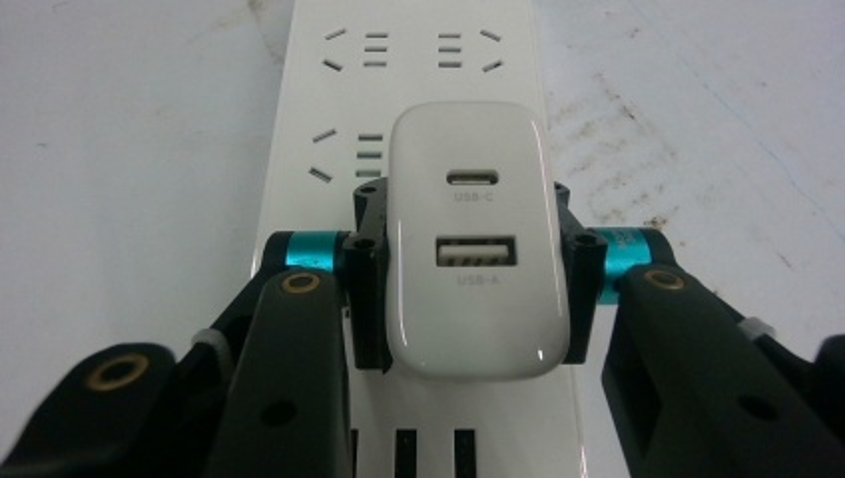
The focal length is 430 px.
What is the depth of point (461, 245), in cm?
9.1
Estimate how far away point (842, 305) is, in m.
0.15
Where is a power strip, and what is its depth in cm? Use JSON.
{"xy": [385, 54], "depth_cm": 14.7}
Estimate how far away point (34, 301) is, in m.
0.15
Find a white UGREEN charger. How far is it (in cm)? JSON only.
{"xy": [477, 317], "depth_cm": 8.5}
